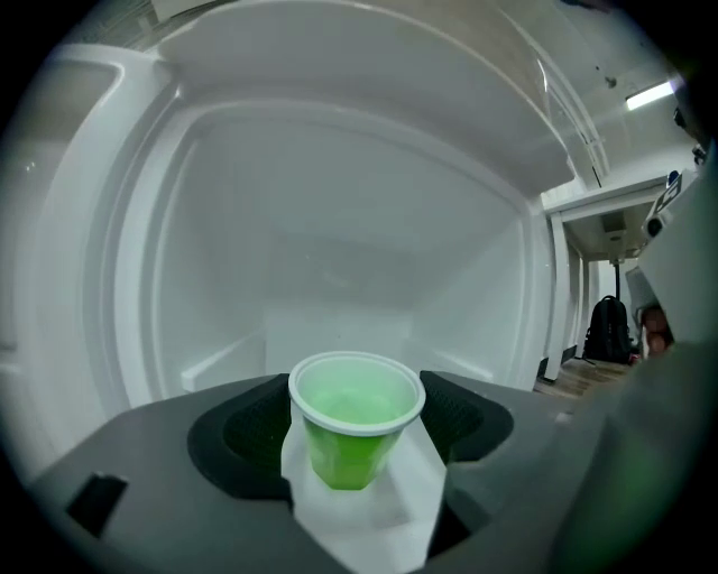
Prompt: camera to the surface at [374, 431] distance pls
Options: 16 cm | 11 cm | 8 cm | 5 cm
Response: 5 cm

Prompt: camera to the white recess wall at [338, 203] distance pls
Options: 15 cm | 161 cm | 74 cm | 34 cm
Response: 15 cm

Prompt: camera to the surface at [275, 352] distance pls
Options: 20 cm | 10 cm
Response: 20 cm

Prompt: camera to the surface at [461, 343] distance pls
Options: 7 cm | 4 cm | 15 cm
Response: 15 cm

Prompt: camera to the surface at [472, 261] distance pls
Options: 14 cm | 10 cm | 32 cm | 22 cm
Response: 14 cm

